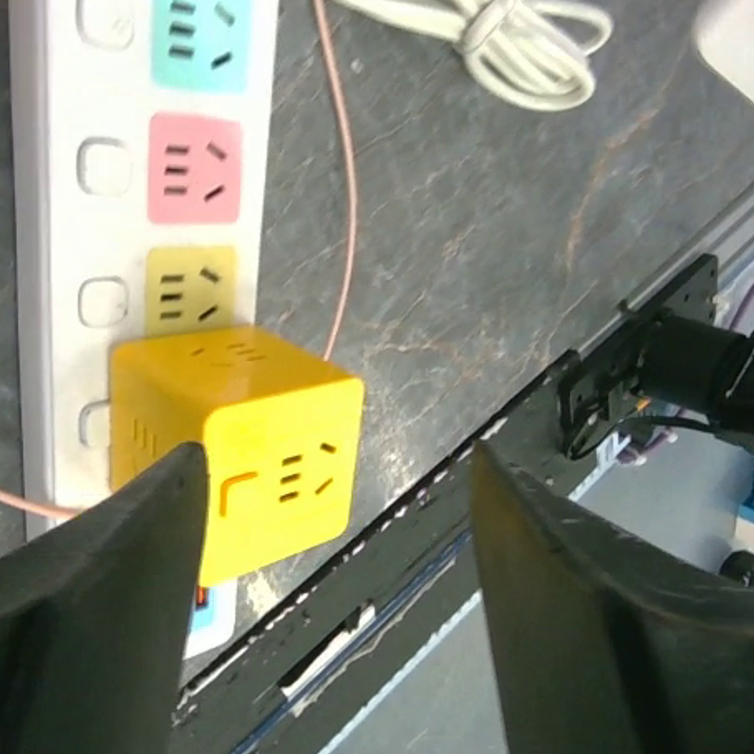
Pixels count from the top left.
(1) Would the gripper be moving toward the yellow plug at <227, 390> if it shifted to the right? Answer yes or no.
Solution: no
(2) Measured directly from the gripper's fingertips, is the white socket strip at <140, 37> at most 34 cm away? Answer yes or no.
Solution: yes
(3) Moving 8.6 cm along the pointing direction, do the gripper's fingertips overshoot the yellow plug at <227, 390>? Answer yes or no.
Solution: yes
